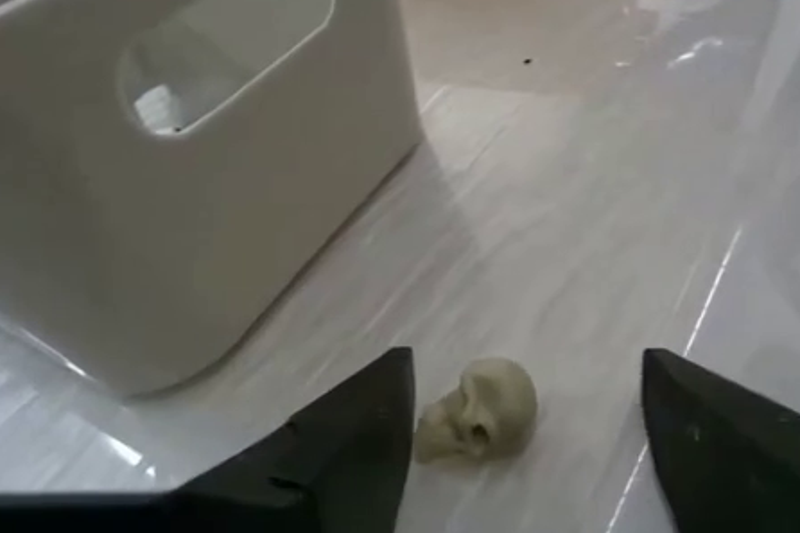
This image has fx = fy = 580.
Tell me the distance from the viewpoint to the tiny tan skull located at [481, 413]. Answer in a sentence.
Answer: The tiny tan skull located at [481, 413] sits 10.4 cm from the camera.
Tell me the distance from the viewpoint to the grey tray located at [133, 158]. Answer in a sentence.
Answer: The grey tray located at [133, 158] sits 10.2 cm from the camera.
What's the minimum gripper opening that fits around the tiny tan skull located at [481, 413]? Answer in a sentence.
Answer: The breadth of the tiny tan skull located at [481, 413] is about 2.1 cm.
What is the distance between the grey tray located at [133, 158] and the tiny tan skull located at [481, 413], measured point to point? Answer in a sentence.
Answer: The direct distance between the grey tray located at [133, 158] and the tiny tan skull located at [481, 413] works out to 7.7 cm.
